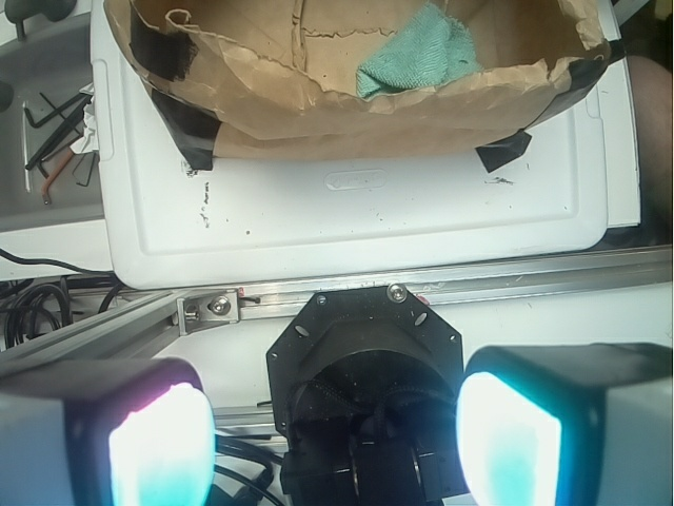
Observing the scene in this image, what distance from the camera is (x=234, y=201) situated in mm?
291

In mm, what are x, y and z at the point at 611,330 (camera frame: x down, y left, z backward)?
(62, -246, -274)

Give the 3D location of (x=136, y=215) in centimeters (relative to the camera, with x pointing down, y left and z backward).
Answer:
(-3.6, 15.9, -29.6)

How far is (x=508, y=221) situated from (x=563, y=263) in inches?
2.27

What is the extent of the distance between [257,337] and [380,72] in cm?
23.9

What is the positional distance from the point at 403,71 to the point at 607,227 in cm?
21.3

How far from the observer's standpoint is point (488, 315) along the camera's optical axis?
0.280 meters

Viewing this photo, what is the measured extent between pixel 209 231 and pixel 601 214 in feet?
1.084

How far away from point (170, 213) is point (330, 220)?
0.137m

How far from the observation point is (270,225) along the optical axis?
0.290m

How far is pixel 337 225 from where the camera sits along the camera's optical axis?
0.287 metres

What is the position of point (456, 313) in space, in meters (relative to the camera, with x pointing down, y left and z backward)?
(0.046, -0.111, -0.281)

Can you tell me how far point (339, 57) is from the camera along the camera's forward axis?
0.915 feet

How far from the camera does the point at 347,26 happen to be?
278mm

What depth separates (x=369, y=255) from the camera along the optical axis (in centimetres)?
28.5

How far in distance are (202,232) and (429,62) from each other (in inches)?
9.03

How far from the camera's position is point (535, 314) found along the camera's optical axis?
0.913ft

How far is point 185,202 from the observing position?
11.56 inches
